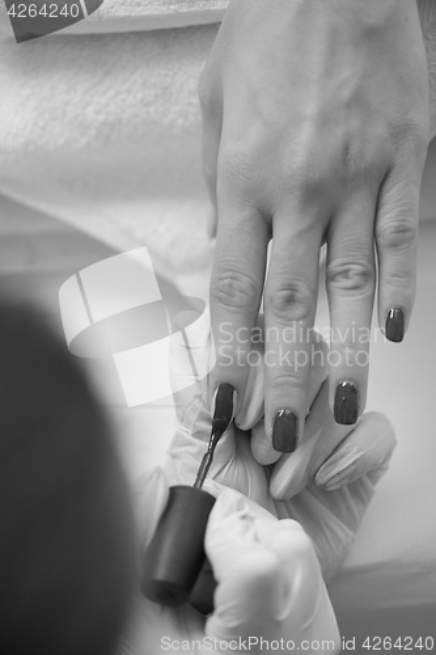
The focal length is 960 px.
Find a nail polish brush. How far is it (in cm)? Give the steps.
Pixel: (183, 524)
Edges: (160, 603), (231, 385)
Apparent span = √((231 - 160)² + (603 - 385)²) = 229 px
Physical span ≈ 7.0 cm
Distance = focal length × physical span / apparent span = 960 × 7.0 / 229 = 29.3 cm
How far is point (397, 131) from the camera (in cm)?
34.5
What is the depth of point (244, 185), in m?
0.345
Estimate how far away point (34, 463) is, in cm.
31.5
